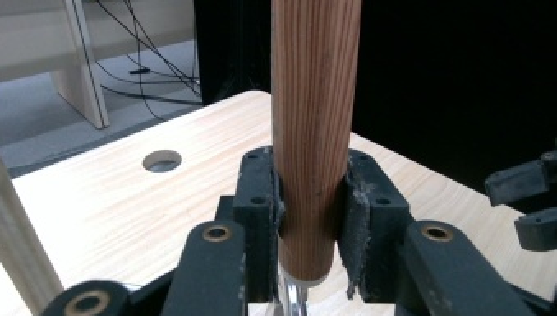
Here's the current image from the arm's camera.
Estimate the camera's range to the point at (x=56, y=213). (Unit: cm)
~38 centimetres

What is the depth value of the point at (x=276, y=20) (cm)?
~7 centimetres

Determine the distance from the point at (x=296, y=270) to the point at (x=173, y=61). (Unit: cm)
~257 centimetres

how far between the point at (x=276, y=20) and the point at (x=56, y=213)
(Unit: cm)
~39 centimetres

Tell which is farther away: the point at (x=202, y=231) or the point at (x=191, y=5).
The point at (x=191, y=5)

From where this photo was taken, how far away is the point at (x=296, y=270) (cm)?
~10 centimetres

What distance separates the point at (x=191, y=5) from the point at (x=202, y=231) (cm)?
~202 centimetres

